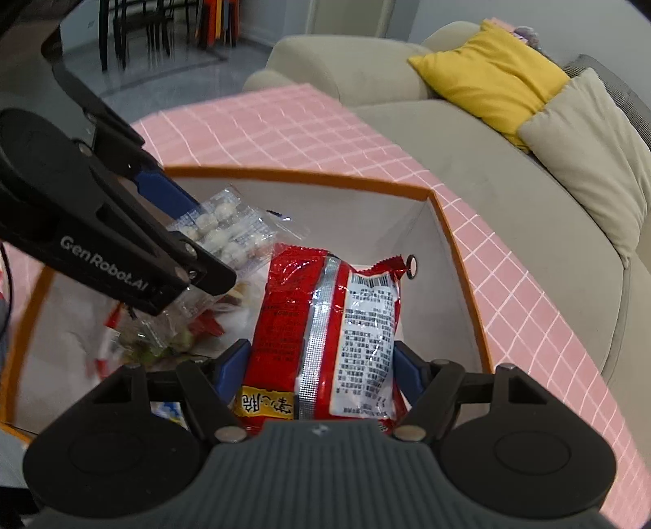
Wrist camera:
The distance between the lens and the red foil snack bag at pixel (326,326) is 0.124 m.
The distance from the camera to the point at (306,259) is 0.144 m.
The camera sees the point at (136,77) at a depth of 1.476 m.
In camera coordinates, the point at (221,368) has a depth of 0.097 m.
